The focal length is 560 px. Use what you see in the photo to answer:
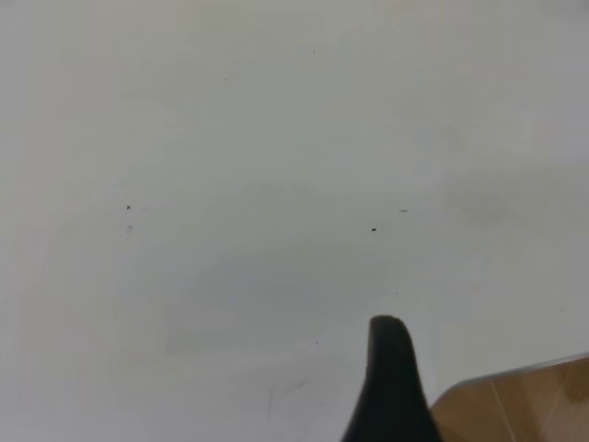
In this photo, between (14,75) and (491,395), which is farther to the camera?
(14,75)

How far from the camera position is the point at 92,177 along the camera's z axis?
0.504 m

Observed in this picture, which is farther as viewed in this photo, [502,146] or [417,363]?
[502,146]

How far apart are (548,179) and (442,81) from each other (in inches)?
5.31

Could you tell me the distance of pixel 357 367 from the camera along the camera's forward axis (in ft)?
1.396

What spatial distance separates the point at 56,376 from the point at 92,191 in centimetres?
16.0

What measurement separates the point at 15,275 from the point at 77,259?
50 millimetres

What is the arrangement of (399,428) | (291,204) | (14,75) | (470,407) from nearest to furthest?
(399,428) < (470,407) < (291,204) < (14,75)

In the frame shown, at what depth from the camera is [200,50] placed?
56.6 cm

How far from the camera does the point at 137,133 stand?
52.3 centimetres

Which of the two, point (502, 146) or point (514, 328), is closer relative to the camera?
point (514, 328)

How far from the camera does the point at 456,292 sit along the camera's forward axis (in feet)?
1.473

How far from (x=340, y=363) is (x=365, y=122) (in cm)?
22.3

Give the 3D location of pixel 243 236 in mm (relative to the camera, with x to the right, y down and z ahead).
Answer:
(-48, 7, 475)

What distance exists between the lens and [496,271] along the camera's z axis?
0.456 meters

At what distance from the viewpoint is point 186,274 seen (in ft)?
1.514

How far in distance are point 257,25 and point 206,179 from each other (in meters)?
0.185

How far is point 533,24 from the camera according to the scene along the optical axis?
567mm

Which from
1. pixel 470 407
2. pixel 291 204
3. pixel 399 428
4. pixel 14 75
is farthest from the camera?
pixel 14 75

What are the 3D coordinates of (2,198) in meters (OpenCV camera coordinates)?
(-0.260, -0.026, 0.496)

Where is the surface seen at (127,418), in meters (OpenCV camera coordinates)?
(-0.126, 0.139, 0.413)

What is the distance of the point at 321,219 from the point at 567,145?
22.9 centimetres

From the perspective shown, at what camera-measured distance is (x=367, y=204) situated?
0.485 m
